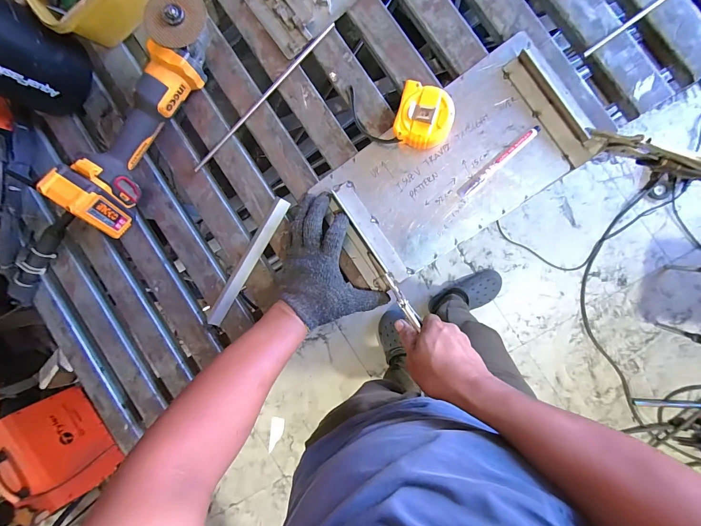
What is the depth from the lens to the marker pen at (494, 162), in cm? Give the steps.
Edges: (460, 196), (538, 125)
True span across the view ≈ 15.0 cm
Span in pixels = √((538 − 460)² + (196 − 125)²) = 105 px
Focal length ≈ 320 px
Distance from the camera = focal length × true span / span in pixels = 320 × 15.0 / 105 = 45.7 cm
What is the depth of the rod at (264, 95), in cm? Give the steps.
Edges: (332, 23), (194, 171)
True span across the view ≈ 32.1 cm
Span in pixels = √((332 − 194)² + (171 − 23)²) = 202 px
Distance from the camera = focal length × true span / span in pixels = 320 × 32.1 / 202 = 50.9 cm
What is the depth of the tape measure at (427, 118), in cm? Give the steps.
Edges: (433, 85), (415, 148)
True span across the view ≈ 9.4 cm
Span in pixels = √((433 − 415)² + (148 − 85)²) = 66 px
Distance from the camera = focal length × true span / span in pixels = 320 × 9.4 / 66 = 45.6 cm
